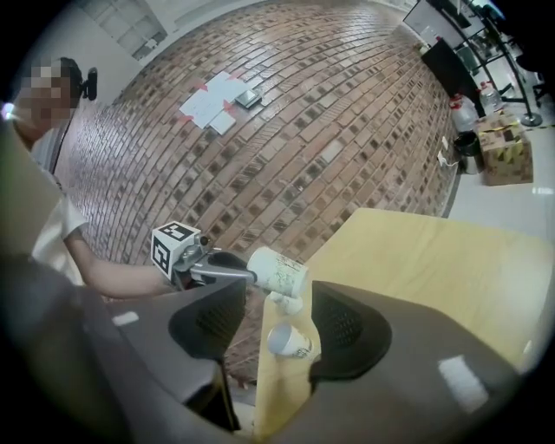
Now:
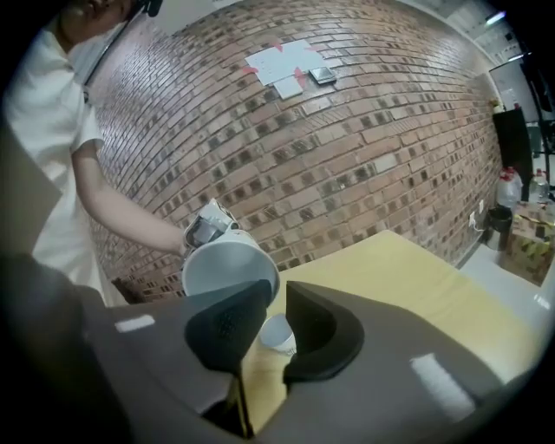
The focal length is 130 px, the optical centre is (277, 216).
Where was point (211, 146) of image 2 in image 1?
[177, 199]
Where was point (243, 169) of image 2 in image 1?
[211, 208]
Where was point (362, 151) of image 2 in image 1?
[306, 150]
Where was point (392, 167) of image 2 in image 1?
[340, 152]
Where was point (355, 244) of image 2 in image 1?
[335, 233]
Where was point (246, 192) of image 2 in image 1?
[221, 227]
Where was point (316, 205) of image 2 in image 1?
[285, 215]
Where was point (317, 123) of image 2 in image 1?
[258, 144]
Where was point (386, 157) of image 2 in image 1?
[330, 145]
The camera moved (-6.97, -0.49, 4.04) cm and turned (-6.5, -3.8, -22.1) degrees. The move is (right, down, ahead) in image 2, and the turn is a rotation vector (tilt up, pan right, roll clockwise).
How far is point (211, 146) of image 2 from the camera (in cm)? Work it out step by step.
Match in image 1: (177, 199)
Lens distortion: too large to triangulate
Depth ≈ 46.9 cm
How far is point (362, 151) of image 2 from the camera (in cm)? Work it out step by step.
Match in image 1: (306, 150)
Lens distortion: too large to triangulate
Depth ≈ 42.0 cm
